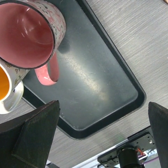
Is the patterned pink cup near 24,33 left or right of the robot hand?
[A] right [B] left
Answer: B
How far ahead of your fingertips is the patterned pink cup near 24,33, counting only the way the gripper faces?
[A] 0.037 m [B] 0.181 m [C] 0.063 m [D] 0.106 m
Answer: B
